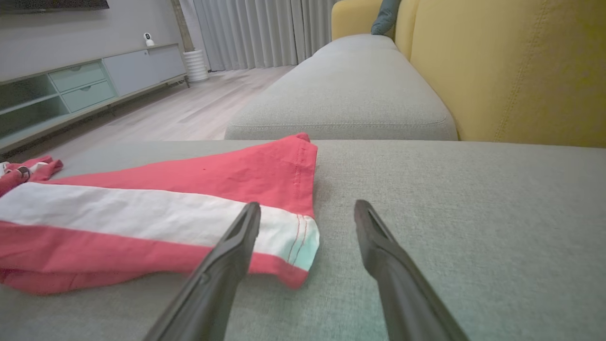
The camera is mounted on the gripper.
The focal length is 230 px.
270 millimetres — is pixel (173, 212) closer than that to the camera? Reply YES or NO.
YES
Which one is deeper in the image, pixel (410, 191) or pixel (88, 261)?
pixel (410, 191)
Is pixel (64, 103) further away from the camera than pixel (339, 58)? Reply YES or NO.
YES
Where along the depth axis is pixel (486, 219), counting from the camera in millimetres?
180 millimetres
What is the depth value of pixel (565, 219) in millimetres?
173 millimetres
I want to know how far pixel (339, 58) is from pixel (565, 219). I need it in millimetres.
1066 millimetres
